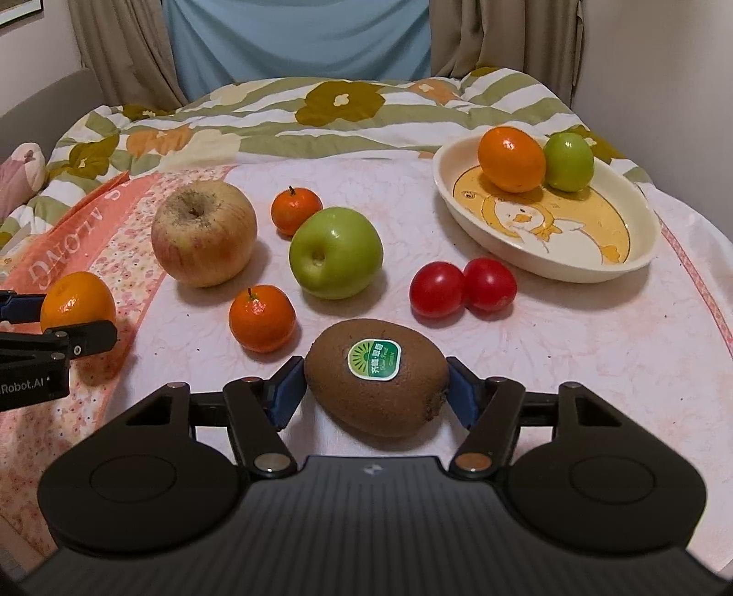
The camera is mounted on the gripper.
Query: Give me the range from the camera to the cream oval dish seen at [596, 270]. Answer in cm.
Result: About 17.0 cm
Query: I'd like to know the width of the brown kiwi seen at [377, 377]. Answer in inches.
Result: About 2.2 in
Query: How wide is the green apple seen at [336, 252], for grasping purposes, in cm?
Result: About 5.3 cm
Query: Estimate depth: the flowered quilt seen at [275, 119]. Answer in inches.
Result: About 34.1 in
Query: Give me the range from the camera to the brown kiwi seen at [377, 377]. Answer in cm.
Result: About 11.5 cm
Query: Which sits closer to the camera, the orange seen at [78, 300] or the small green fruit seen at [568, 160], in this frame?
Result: The orange
